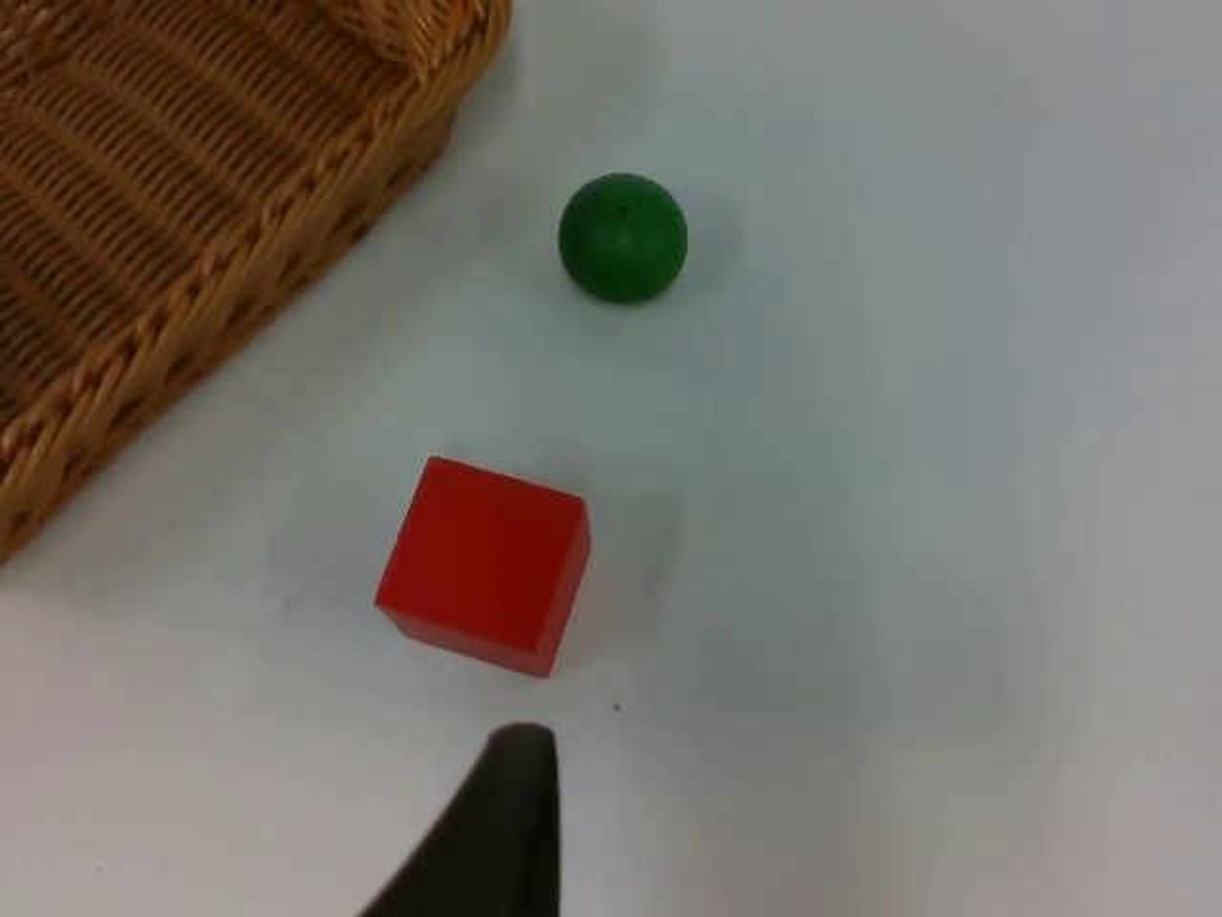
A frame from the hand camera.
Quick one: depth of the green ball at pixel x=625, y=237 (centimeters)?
Around 38.5 cm
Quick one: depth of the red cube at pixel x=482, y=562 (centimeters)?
Around 33.5 cm
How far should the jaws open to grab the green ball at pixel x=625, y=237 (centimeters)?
Around 4.4 cm
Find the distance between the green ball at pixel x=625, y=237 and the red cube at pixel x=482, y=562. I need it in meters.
Around 0.123 m
